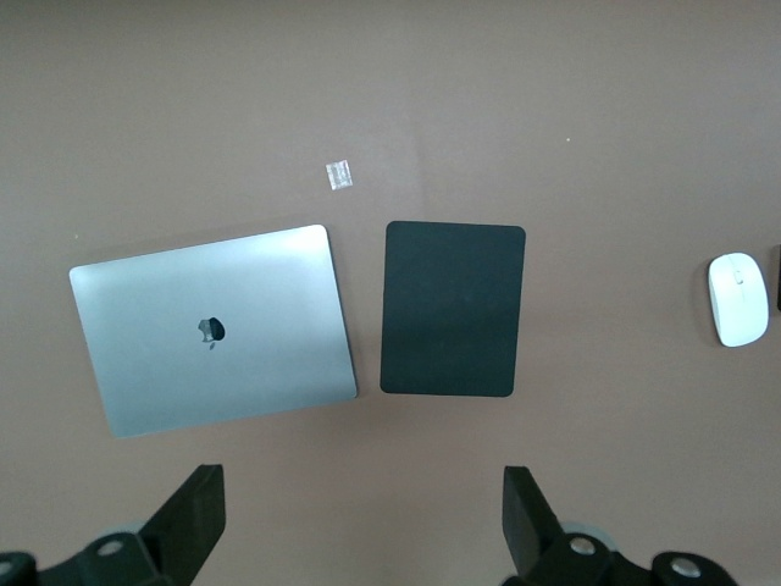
gripper has to go right for the small tag? Yes or no?
No.
How far should the hand move laterally to line up with the silver laptop? Give it in cm.
Left: 19.2 centimetres.
How much does the wrist need to advance for the fingertips to be even with the silver laptop? Give it in cm.
Approx. 38.6 centimetres.
